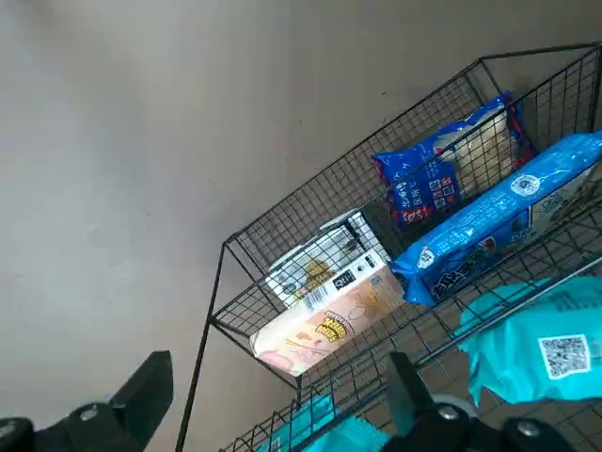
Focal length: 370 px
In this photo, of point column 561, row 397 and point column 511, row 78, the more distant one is point column 511, row 78.
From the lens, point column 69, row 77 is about 51.7 centimetres away.
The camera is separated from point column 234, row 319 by 57.0 centimetres.
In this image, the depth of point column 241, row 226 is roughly 54.4 centimetres.
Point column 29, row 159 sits 54.2 centimetres from the camera.
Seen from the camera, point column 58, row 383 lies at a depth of 60.7 centimetres.
